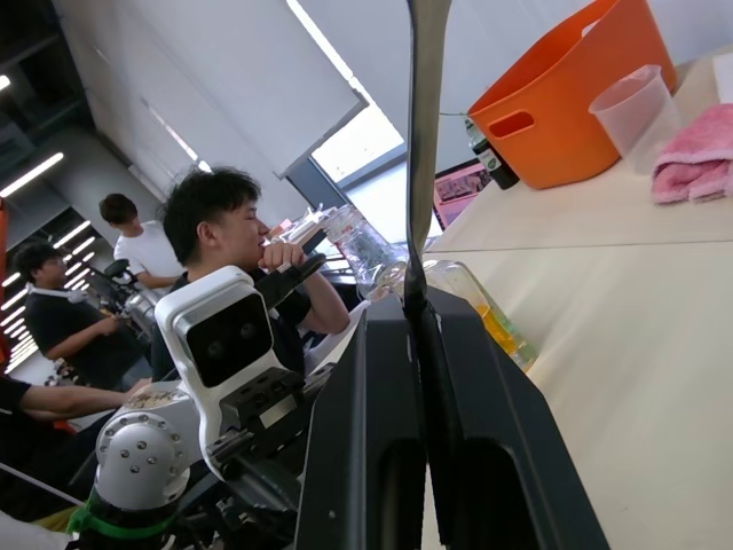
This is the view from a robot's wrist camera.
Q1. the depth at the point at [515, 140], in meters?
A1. 0.59

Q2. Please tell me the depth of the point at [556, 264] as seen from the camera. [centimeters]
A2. 47

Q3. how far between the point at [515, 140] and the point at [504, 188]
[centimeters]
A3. 15

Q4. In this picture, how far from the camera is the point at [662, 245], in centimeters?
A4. 38

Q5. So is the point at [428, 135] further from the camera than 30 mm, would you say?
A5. Yes

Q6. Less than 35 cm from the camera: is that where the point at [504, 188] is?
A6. No

